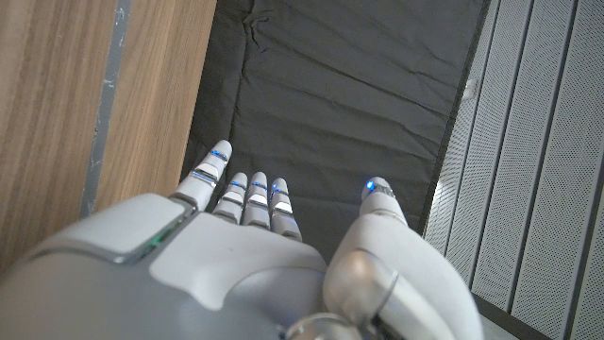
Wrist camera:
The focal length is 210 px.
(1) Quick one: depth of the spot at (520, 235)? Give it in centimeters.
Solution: 106.1 cm
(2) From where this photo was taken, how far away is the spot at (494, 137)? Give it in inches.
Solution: 50.1 in
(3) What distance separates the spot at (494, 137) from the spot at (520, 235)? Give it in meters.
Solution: 0.543 m
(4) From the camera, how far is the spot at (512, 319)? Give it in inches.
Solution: 39.6 in
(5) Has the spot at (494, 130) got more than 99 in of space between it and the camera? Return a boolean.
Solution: false
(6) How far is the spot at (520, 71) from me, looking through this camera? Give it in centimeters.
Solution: 121.6 cm
